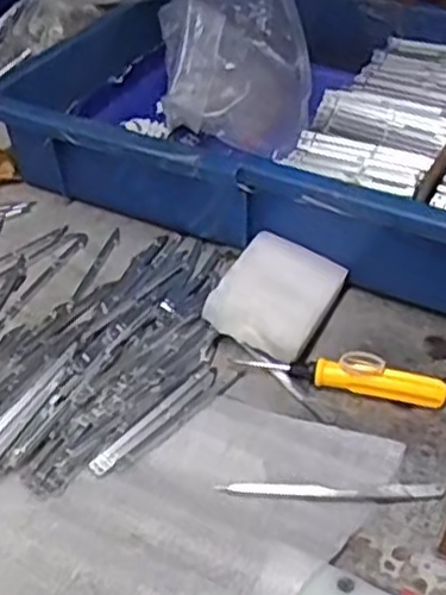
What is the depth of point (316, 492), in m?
0.401
